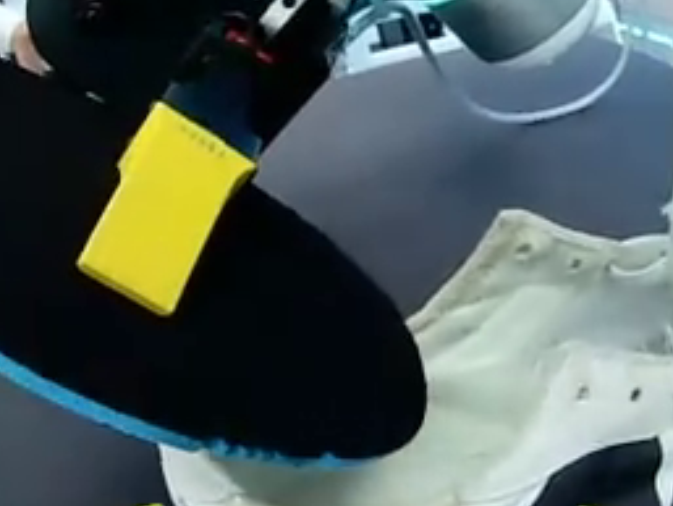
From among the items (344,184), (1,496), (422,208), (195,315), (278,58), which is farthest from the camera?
(344,184)

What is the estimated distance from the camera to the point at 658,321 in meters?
0.14

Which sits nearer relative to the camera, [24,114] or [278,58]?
[24,114]

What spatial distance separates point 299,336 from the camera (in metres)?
0.13

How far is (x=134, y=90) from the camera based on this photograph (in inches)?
7.27

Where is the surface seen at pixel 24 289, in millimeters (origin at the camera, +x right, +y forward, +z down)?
(-54, 85, 5)

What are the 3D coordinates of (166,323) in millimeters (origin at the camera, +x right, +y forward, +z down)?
(-33, 104, 13)

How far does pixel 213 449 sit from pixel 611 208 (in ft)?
1.19

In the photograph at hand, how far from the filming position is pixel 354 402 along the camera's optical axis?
12.4 centimetres

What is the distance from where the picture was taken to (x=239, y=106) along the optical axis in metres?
0.14

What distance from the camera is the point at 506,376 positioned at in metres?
0.17

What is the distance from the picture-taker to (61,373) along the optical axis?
0.08 m

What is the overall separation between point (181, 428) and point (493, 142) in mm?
497

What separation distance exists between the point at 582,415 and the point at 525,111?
539mm

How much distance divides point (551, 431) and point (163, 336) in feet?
0.28

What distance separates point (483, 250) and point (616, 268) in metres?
0.04

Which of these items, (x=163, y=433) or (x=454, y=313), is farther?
(x=454, y=313)

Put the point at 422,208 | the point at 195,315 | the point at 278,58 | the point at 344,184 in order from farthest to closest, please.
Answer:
the point at 344,184 > the point at 422,208 > the point at 278,58 > the point at 195,315

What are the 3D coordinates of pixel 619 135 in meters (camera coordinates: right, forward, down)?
(0.269, 0.477, -0.119)

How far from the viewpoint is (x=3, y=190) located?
0.09 meters

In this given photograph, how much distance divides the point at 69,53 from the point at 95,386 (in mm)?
143

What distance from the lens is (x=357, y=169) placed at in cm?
56.2

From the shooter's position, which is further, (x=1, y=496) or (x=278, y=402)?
(x=1, y=496)
